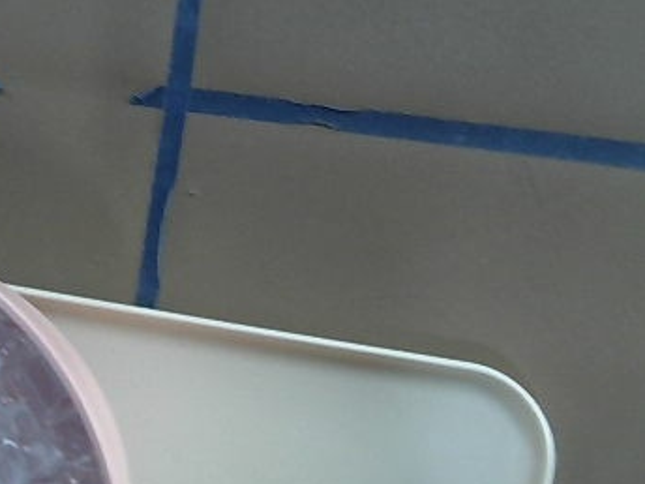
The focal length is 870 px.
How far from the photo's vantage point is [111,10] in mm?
355

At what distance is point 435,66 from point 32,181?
6.75 inches

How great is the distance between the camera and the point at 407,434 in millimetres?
342

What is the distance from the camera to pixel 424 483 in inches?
13.44

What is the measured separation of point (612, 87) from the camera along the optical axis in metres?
0.344

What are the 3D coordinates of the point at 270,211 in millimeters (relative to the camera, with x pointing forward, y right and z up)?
(351, -21, 13)

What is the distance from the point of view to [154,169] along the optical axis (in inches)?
13.93

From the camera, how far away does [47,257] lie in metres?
0.356

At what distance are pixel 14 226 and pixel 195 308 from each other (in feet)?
0.280

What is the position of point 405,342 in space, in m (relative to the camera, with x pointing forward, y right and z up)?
(0.348, 0.033, -0.040)

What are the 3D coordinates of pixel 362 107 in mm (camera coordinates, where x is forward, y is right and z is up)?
(350, 16, 53)

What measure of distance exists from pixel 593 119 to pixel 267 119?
126 millimetres

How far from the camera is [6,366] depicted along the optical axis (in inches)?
11.54

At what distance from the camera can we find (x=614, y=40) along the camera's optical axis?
0.344 meters

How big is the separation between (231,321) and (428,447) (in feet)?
0.303

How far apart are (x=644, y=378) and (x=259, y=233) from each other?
159mm

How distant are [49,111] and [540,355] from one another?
22.2 cm

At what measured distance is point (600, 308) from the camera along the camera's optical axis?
34.4 cm
